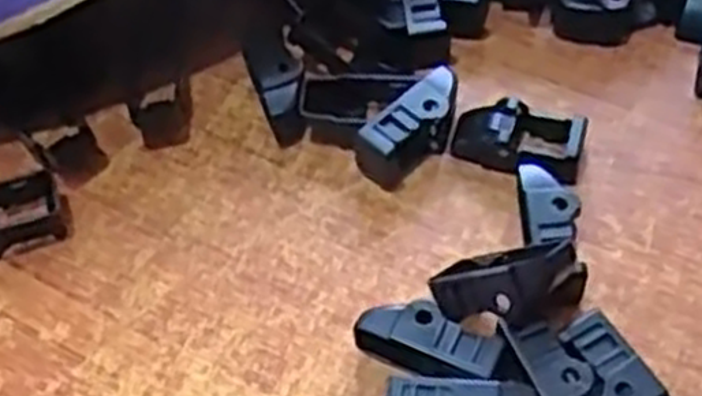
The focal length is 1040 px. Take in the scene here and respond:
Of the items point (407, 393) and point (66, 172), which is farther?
point (66, 172)

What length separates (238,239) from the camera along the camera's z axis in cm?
39.5

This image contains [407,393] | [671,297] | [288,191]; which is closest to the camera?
[407,393]

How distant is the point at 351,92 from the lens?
0.415 meters

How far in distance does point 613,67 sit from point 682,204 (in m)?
0.069

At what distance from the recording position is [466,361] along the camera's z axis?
1.107 feet

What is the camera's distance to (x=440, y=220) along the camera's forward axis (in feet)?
1.289

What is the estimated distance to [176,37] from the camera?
44.1 cm

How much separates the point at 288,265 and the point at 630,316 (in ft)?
0.406

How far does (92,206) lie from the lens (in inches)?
15.98

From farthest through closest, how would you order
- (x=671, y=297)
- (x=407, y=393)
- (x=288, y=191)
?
(x=288, y=191) → (x=671, y=297) → (x=407, y=393)

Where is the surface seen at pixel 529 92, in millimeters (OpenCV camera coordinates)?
(72, -43, 422)

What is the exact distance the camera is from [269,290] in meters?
0.382

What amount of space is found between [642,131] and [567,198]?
2.33 inches

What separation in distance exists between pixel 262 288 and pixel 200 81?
103mm

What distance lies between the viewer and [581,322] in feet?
1.120

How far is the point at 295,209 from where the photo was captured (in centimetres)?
40.0

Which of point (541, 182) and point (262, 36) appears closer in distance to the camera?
point (541, 182)

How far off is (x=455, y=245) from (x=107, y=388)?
13.5cm

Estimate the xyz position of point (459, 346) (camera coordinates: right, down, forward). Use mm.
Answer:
(36, 49, 342)

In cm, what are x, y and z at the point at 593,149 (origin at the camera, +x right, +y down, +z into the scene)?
(9.4, -1.9, 40.5)

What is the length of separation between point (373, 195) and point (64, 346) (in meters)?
0.126
